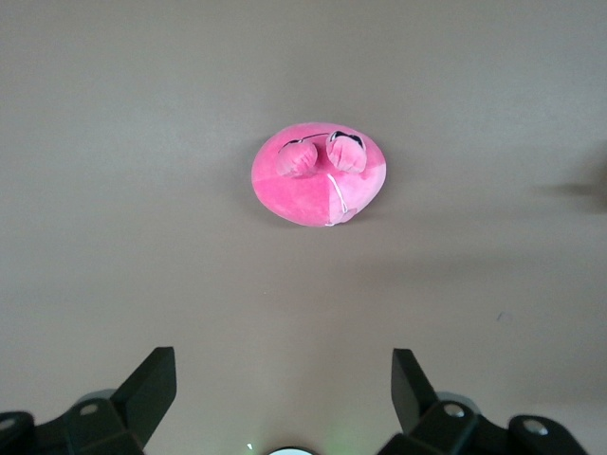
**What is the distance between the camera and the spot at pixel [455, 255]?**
Approx. 62.4cm.

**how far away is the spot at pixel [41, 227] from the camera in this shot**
Approx. 62.4cm.

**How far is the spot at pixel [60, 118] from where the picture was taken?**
Approx. 59.4cm.

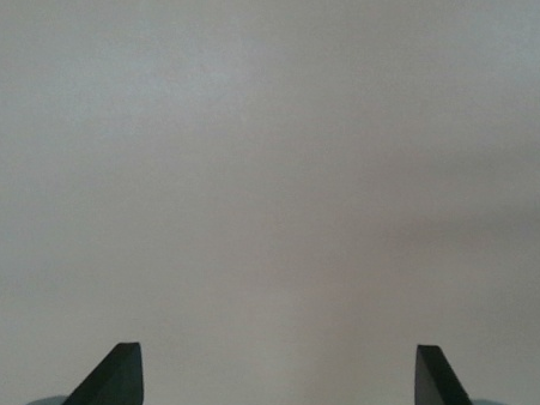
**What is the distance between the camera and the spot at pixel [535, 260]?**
Approx. 62.1cm.

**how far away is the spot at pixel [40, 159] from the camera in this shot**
Approx. 67.3cm.

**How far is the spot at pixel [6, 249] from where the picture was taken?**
Approx. 70.7cm.

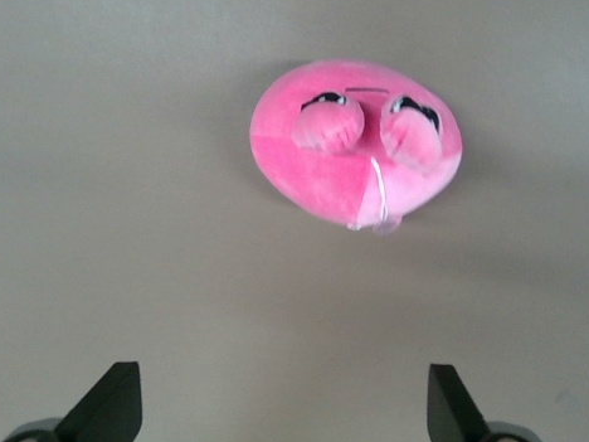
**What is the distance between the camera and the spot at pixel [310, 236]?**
Approx. 54.8cm.

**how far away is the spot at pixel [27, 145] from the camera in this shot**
Approx. 54.5cm.

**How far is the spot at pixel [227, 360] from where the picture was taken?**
Approx. 60.2cm.

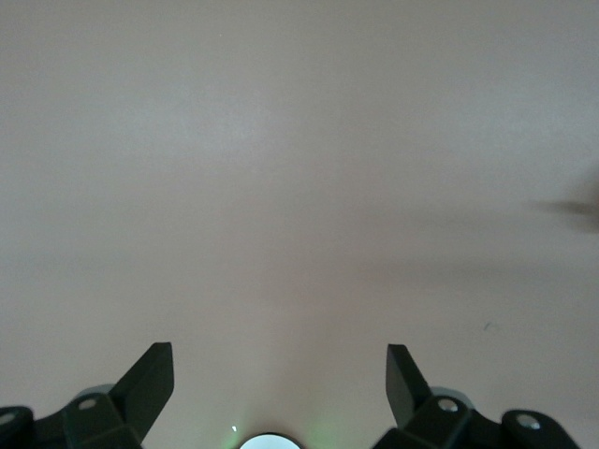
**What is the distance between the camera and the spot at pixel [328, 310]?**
Approx. 65.4cm.

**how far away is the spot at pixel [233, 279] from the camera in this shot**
Approx. 65.5cm.

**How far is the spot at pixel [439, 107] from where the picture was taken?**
Approx. 58.2cm.

